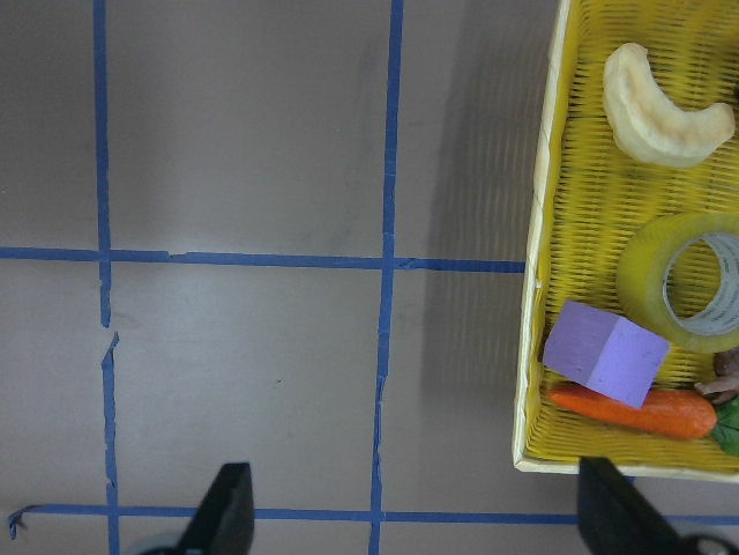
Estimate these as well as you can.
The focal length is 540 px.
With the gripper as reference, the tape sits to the right.
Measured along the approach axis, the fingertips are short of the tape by 280 millimeters.
